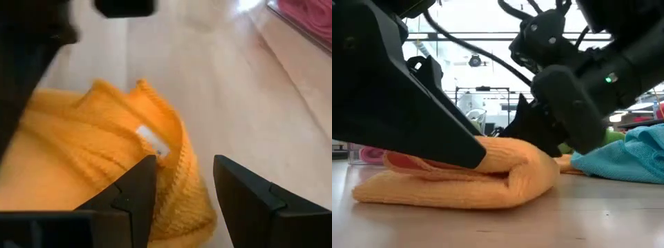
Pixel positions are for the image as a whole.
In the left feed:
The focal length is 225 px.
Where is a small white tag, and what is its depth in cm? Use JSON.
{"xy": [153, 144], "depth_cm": 12.1}
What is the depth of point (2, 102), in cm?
9.0
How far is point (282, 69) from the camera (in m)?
0.196
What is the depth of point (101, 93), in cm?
13.6
